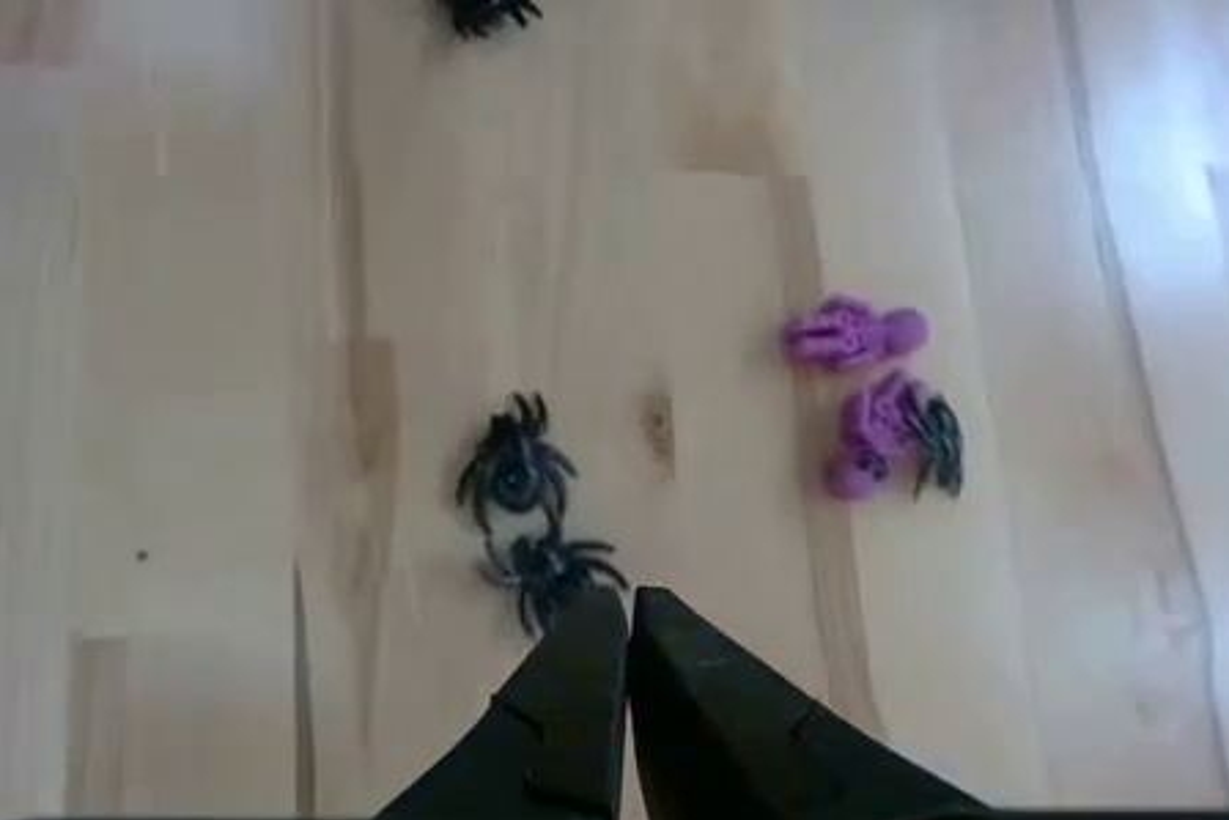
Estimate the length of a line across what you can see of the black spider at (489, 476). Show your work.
Real size ≈ 2.4 cm
Endpoints: (456, 492), (553, 448)
Apparent size = √((553 − 456)² + (492 − 448)²) = 107 px
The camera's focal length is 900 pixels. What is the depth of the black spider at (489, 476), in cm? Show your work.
Depth = focal length × real size ÷ apparent size = 900 × 2.4 ÷ 107 = 20.2 cm
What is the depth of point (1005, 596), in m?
0.22
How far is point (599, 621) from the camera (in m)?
0.10
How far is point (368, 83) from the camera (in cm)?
21.3
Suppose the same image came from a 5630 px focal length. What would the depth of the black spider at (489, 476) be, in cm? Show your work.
Depth = focal length × real size ÷ apparent size = 5630 × 2.4 ÷ 107 = 126.3 cm
